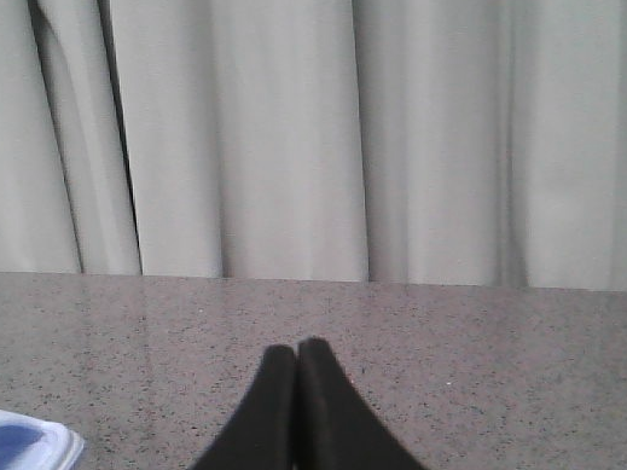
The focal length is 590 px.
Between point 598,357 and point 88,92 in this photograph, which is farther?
point 88,92

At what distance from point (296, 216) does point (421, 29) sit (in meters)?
0.23

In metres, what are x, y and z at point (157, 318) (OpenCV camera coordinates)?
(-0.151, 0.081, 0.573)

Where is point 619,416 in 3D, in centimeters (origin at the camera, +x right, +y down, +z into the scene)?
(20.7, 12.3, 41.2)

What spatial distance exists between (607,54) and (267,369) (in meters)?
0.56

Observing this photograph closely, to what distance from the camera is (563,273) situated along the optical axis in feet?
2.04

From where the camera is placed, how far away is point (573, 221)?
605 millimetres

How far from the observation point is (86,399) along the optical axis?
441 millimetres

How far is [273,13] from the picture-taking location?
59.4 centimetres

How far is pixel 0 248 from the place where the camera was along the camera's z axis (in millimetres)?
708

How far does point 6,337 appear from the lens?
21.22 inches

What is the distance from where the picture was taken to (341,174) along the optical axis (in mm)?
614

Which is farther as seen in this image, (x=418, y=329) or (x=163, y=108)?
(x=163, y=108)

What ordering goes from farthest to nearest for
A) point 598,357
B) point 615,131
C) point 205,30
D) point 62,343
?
point 205,30, point 615,131, point 62,343, point 598,357

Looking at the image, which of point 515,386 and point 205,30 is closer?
point 515,386

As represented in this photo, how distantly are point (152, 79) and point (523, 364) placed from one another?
1.461 ft

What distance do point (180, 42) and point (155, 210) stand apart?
0.18 meters

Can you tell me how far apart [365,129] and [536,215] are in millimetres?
196

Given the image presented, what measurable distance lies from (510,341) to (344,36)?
0.32m

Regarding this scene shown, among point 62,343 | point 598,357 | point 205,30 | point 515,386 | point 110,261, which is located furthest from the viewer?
point 110,261

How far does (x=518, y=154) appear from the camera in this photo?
0.61 m

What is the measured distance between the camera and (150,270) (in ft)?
2.22

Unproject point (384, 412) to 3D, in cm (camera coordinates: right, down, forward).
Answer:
(5.0, 12.4, 41.9)
